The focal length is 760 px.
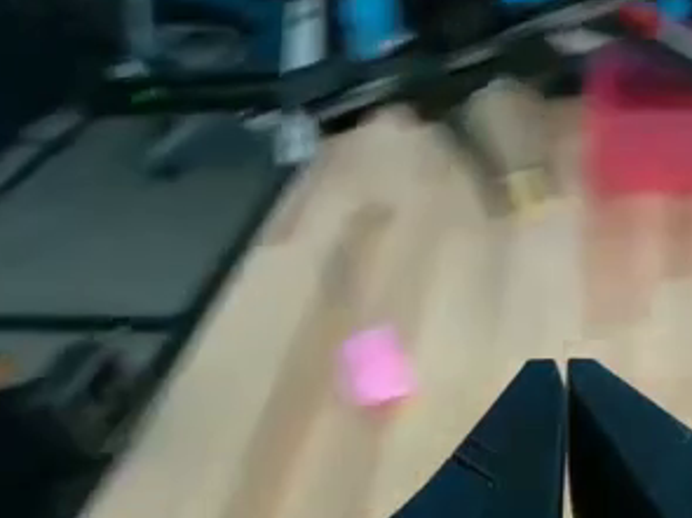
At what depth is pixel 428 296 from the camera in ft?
1.584

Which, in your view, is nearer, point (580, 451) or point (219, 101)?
point (580, 451)

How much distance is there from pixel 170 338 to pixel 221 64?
42.5cm

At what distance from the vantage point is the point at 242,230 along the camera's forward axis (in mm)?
596

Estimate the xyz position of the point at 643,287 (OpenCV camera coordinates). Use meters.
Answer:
(0.182, 0.017, 0.445)

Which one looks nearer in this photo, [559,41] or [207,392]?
[559,41]

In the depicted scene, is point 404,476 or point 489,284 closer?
point 404,476

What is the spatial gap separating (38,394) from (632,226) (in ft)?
1.199

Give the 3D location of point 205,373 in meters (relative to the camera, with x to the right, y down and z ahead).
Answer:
(-0.078, 0.066, 0.464)

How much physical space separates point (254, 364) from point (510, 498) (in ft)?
1.328

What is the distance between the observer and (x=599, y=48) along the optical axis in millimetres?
660

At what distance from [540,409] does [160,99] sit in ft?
2.618

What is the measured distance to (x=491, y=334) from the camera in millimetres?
440

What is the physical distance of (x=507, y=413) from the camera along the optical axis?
0.085m

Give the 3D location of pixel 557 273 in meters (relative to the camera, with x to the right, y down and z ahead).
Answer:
(0.135, 0.009, 0.474)

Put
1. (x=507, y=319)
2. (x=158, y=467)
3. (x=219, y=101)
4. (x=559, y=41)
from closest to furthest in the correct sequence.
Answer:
(x=559, y=41) → (x=158, y=467) → (x=507, y=319) → (x=219, y=101)

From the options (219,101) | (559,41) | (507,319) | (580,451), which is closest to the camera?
(580,451)

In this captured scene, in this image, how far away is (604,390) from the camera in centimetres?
8.9

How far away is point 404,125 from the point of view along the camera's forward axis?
2.317ft

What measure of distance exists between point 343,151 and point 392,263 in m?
0.190

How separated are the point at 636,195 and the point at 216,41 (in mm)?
2106

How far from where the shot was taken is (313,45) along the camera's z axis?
2.296 feet

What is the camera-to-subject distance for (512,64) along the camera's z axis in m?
0.349
